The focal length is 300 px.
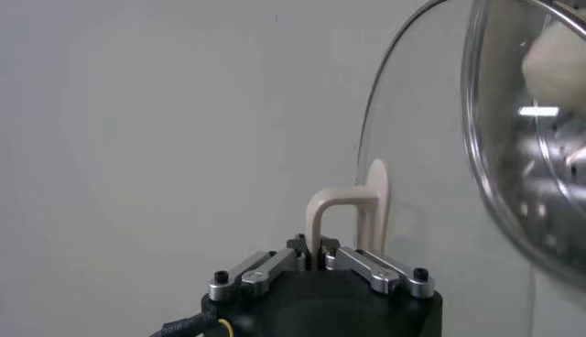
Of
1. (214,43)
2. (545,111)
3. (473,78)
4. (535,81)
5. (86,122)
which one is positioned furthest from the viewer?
(86,122)

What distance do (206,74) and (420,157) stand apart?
1.353ft

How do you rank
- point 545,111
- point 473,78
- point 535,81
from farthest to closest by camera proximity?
point 473,78 > point 545,111 > point 535,81

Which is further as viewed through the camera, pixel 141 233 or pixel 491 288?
pixel 141 233

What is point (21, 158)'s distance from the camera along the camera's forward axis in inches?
23.82

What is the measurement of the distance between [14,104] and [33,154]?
0.101 meters

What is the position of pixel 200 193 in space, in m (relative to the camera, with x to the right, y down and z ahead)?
(-0.185, 0.043, 0.584)

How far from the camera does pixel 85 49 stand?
1.833ft

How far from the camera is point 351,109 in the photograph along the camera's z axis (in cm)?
53.0

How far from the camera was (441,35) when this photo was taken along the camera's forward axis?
19.14 inches

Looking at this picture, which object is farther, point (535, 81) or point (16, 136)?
point (16, 136)

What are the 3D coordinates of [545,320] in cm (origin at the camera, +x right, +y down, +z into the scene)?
(42.8, 25.5, 51.2)

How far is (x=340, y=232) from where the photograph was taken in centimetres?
56.7

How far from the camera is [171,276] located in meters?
0.619

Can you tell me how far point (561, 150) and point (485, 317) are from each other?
1.400 feet

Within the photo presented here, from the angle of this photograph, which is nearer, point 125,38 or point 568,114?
point 568,114

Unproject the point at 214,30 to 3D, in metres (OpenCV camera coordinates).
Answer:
(-0.145, -0.250, 0.533)

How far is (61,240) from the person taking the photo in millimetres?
628

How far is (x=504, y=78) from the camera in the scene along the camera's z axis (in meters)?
0.297

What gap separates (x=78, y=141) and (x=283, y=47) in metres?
0.444

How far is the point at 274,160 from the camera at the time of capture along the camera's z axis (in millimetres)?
560

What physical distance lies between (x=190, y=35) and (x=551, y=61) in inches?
20.48

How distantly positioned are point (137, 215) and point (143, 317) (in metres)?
0.228
